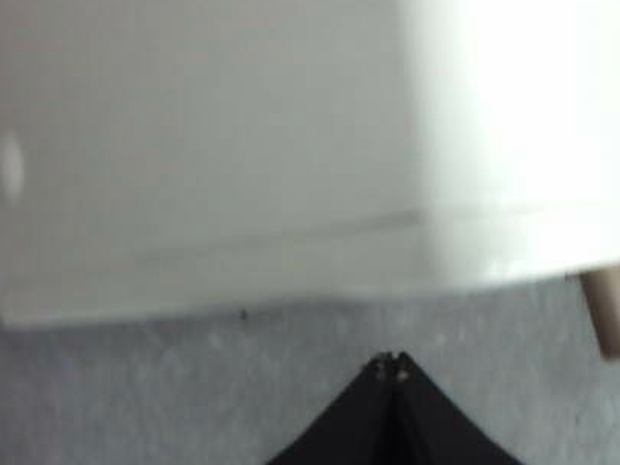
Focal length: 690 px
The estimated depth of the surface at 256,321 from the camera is 332 mm.
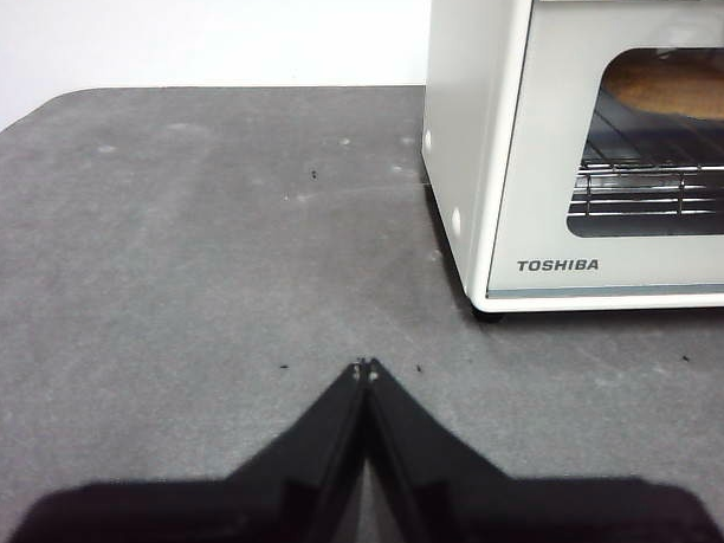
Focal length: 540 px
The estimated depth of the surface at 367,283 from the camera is 342 mm.
